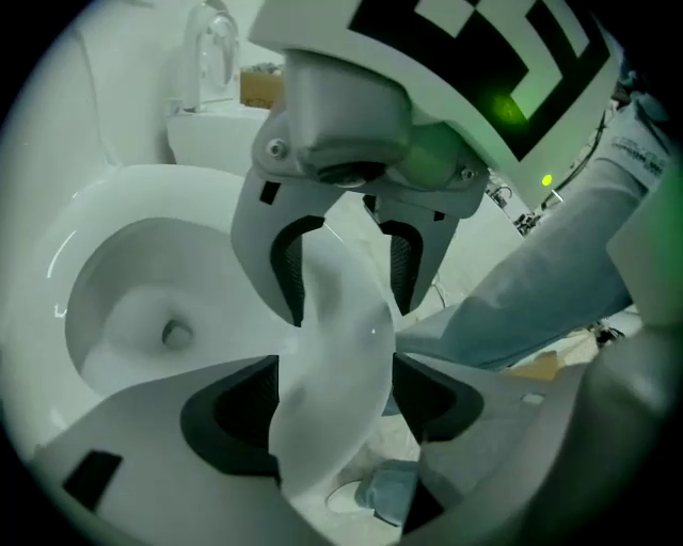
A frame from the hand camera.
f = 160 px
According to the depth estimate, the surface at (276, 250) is 10.0cm from the camera.
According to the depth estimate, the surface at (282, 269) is 10.8cm from the camera.
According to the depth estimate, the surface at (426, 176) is 6.3cm from the camera.
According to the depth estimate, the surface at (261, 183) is 7.4cm from the camera.
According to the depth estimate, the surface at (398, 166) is 6.1cm from the camera.
